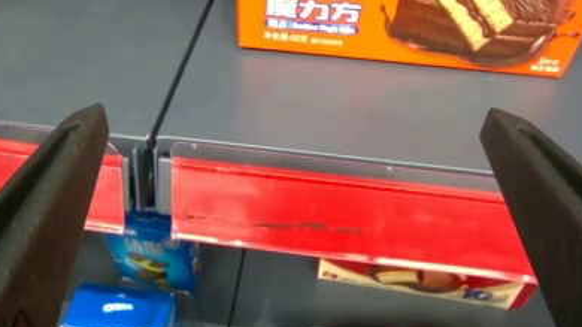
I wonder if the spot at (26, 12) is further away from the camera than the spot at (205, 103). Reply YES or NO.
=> YES
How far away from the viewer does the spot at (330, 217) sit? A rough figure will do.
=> 24cm
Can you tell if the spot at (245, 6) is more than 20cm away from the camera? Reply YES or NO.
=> YES
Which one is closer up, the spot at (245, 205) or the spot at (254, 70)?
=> The spot at (245, 205)
